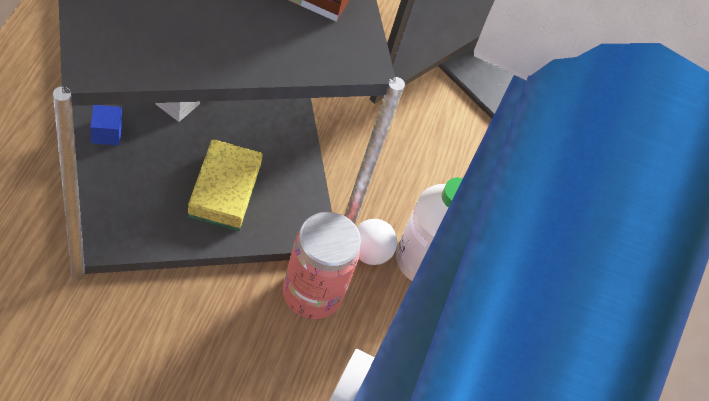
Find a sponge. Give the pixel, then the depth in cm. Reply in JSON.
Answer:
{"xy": [225, 185], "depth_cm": 105.8}

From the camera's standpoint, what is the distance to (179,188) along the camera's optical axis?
1.076 meters

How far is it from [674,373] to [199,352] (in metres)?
0.751

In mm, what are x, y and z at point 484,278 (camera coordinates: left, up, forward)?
(-42, -25, 343)

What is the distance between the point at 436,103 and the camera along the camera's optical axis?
3.993 feet

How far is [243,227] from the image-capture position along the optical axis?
1066 mm

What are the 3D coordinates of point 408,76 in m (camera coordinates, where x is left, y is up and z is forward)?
(-0.057, 0.131, 1.102)

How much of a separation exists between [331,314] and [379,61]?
0.300m

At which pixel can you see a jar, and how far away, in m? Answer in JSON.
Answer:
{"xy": [321, 265], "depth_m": 0.950}

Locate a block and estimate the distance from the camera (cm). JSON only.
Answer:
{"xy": [106, 125], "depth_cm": 106.6}

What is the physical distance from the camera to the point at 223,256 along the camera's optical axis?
1044 millimetres

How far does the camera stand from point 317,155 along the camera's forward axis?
112.9 cm

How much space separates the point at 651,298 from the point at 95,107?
0.838 m

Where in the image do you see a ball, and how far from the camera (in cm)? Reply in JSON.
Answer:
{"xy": [376, 241], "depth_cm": 105.2}

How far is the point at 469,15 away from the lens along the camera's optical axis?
109.2cm

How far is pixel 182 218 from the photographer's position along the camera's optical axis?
105.9cm

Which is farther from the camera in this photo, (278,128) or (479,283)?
(278,128)

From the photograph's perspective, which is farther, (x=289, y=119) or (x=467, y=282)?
(x=289, y=119)

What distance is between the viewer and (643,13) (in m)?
0.326

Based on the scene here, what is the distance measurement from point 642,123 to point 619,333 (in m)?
0.066

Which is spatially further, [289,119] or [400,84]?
[289,119]
